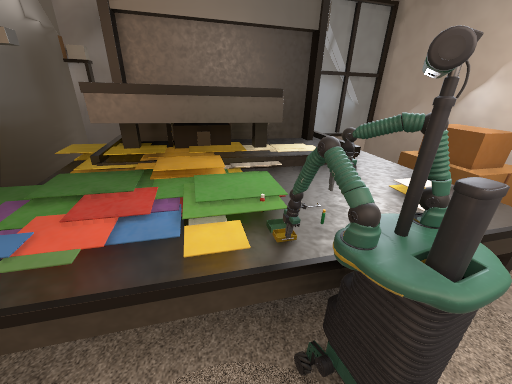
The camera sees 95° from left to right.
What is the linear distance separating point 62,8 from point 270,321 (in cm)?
434.9

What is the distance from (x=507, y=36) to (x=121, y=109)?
13.627ft

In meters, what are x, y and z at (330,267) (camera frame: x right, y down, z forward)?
(0.368, 0.372, 1.152)

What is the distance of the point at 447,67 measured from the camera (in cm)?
57.2

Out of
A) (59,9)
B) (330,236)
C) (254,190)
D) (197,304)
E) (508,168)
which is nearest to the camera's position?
(197,304)

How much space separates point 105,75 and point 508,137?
4.845 meters

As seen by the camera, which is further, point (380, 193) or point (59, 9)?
point (59, 9)

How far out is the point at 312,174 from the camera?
107.3 cm

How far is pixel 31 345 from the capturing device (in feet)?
3.083

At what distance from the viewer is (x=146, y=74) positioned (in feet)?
9.045

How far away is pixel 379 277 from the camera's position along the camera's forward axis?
74.0 centimetres

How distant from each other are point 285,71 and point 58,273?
10.358ft

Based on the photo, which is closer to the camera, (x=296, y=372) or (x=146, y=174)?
(x=296, y=372)

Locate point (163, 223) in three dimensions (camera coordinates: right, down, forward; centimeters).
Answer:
(-54.3, 18.5, 137.2)

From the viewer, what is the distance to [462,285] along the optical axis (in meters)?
0.695

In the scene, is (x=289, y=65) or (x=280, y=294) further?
(x=289, y=65)

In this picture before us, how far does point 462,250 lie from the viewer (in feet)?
2.335

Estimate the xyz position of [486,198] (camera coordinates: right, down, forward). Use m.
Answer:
(0.628, 0.018, 0.636)

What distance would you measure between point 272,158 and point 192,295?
1.723 metres

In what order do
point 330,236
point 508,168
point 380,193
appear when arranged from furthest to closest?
point 508,168 → point 380,193 → point 330,236

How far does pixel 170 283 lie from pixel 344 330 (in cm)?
86.7

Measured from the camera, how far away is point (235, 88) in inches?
83.56

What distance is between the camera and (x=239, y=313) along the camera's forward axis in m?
1.830
